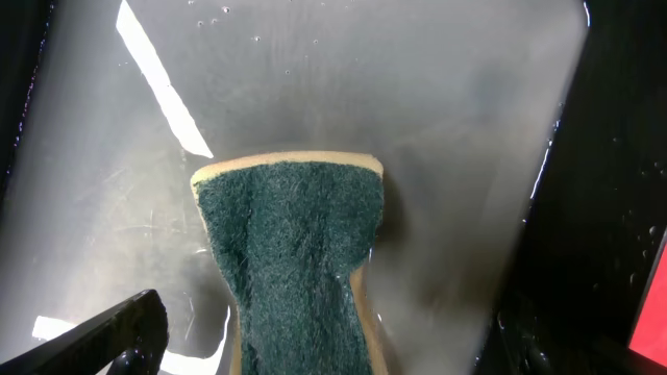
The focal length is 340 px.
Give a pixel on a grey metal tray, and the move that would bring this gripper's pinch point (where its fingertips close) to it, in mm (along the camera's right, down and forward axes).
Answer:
(417, 125), offset (30, -55, 21)

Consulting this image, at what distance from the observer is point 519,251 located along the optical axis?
0.119 m

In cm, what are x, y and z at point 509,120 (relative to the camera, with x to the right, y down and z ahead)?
(6.1, -2.4, 11.8)

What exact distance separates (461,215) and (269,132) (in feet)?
0.238

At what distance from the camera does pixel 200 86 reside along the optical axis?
4.39 inches

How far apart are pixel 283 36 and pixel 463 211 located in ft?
0.281

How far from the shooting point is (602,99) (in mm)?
105

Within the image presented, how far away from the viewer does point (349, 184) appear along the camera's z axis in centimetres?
8.8

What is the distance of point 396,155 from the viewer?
0.117 m

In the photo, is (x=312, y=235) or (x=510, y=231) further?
(x=510, y=231)

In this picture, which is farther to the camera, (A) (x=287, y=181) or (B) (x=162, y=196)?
(B) (x=162, y=196)

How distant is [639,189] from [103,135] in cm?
15.9

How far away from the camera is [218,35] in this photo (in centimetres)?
11.1

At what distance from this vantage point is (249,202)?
0.289ft

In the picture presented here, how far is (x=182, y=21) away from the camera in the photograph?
0.110 metres

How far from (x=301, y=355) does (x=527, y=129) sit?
0.105 m

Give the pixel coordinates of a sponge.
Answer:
(293,261)

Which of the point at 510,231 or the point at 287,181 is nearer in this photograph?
the point at 287,181

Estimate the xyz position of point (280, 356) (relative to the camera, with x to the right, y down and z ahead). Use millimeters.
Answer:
(-14, 45, 90)
